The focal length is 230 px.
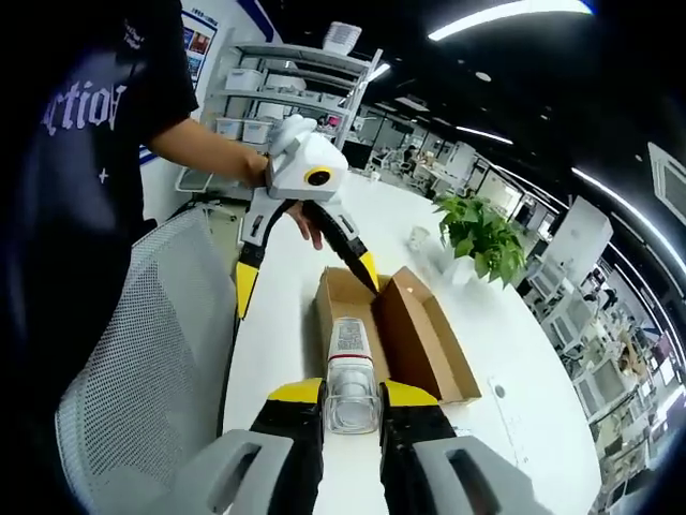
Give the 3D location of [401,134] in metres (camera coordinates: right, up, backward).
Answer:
(1.399, 4.184, -5.654)

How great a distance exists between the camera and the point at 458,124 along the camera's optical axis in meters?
4.591

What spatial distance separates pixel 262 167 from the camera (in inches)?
8.76

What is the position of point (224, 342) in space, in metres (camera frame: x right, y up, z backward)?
(-0.222, -0.114, -0.331)

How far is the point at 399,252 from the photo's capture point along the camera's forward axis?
2.621 feet

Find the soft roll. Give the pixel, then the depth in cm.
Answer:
(349,376), 11.4 cm

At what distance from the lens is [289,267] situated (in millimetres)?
540

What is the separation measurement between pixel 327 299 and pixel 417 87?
18.010ft

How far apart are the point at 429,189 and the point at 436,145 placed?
149.3cm

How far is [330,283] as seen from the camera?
0.465 m

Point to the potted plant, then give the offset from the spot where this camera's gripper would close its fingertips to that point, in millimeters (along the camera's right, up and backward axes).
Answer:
[482,236], offset (393, 180, -495)

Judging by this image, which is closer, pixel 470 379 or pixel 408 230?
pixel 470 379

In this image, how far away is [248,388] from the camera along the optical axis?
0.287 meters

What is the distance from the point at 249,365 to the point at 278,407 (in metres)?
0.298

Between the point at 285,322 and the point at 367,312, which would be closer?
the point at 285,322

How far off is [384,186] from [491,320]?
1268 millimetres

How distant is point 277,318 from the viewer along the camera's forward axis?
0.413 m

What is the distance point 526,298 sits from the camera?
2809 mm

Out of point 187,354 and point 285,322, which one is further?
point 285,322
